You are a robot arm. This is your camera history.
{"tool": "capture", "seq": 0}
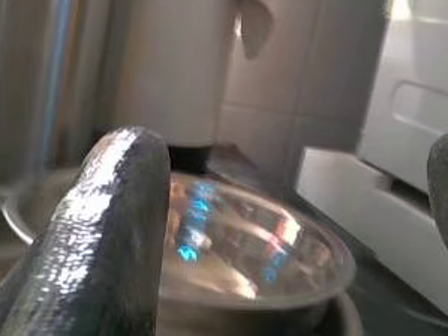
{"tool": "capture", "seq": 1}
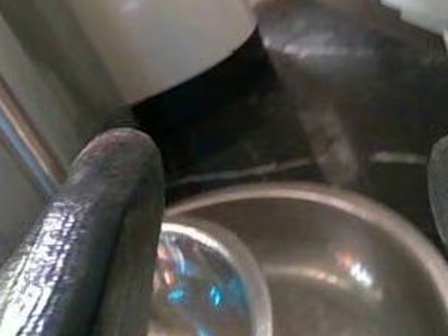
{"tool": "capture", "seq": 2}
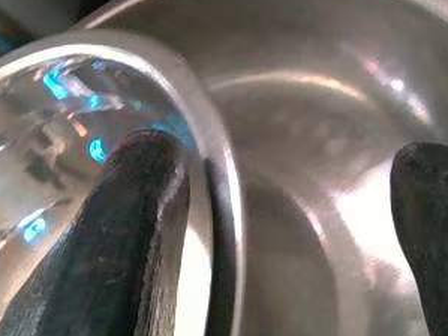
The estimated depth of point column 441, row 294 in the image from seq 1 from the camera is 6.8 inches.
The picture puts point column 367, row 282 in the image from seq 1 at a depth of 8.0 inches.
